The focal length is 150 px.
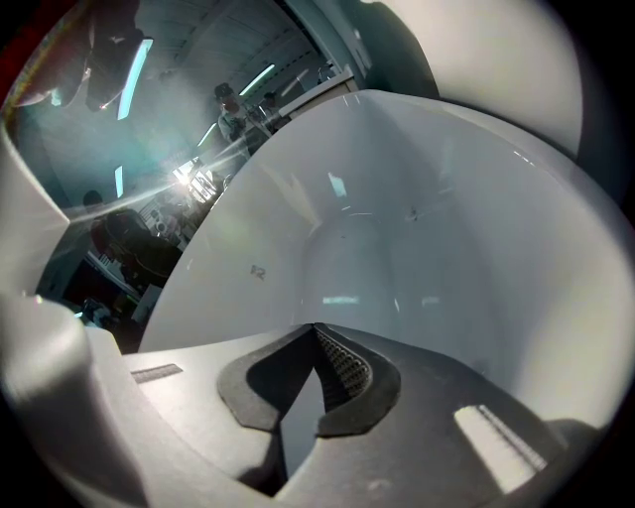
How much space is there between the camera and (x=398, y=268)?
0.444 meters

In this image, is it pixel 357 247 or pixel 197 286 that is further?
pixel 357 247

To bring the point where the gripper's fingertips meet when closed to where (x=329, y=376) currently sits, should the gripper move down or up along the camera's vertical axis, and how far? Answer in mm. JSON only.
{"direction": "down", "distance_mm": 32}

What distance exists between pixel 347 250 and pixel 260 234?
0.355m

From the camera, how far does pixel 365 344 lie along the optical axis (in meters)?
0.072

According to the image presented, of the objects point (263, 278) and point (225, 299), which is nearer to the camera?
point (225, 299)

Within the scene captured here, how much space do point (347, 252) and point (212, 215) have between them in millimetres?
516

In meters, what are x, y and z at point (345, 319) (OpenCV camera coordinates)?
(0.094, 0.216, 0.440)

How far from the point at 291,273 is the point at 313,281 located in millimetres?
97

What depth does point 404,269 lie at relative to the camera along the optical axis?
0.429 metres

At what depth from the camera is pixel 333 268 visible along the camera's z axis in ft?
1.915

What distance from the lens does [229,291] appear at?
0.410 metres

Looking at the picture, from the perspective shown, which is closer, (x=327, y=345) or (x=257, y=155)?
(x=327, y=345)

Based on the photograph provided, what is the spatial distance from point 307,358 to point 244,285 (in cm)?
43.1

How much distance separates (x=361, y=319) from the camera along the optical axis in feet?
1.358

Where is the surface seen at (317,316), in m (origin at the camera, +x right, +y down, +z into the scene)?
(0.007, 0.226, 0.496)

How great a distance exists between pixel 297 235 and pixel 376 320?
498 millimetres

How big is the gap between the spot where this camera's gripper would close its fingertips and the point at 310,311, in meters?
0.448

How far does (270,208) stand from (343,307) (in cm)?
50.0

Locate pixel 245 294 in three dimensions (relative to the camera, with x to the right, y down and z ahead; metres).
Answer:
(-0.228, 0.138, 0.447)

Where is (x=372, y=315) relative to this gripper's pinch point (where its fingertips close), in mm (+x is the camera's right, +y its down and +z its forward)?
(174, 135, 298)

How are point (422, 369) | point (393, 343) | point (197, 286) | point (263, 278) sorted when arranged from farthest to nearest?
point (263, 278) → point (197, 286) → point (393, 343) → point (422, 369)

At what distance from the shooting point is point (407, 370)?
0.152 ft

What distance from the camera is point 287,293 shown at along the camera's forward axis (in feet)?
1.845

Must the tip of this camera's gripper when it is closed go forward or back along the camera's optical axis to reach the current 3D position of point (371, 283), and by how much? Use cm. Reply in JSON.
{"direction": "forward", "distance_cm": 36.1}

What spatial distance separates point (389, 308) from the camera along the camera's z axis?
0.390 metres

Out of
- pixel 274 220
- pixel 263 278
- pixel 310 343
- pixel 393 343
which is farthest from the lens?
pixel 274 220
